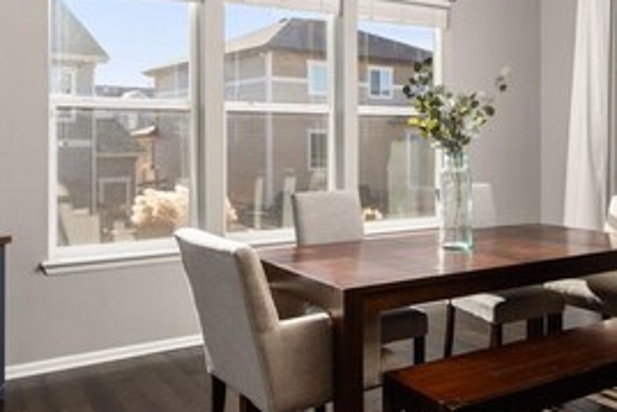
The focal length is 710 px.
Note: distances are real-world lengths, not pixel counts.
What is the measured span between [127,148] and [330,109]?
53.3 inches

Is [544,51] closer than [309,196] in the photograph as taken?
No

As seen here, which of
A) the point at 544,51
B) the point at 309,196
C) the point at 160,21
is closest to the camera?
the point at 309,196

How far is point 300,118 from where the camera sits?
4746 mm

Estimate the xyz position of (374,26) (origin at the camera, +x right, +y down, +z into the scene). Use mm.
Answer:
(474, -1268, 4938)

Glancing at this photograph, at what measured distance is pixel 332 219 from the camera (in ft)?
11.9

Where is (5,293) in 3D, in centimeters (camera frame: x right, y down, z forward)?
(-149, 43, 381)

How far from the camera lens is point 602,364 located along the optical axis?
2.42 metres

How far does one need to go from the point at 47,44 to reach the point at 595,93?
142 inches

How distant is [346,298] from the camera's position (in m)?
2.28

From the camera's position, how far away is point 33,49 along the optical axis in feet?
12.7

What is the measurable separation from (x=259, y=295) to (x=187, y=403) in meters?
1.44

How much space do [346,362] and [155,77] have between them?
2581 mm

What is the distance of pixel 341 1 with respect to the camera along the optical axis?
4.73 meters

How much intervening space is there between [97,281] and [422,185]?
2.39 m

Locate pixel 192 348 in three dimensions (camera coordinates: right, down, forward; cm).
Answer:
(-65, 82, 432)

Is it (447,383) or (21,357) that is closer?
(447,383)

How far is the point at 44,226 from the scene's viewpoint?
3947mm

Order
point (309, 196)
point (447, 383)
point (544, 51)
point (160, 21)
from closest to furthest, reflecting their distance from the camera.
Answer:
point (447, 383), point (309, 196), point (160, 21), point (544, 51)

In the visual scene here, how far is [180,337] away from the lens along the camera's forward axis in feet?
14.3

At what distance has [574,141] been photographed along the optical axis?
16.6 ft

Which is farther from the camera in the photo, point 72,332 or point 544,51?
point 544,51

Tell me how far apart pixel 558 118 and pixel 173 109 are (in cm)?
296
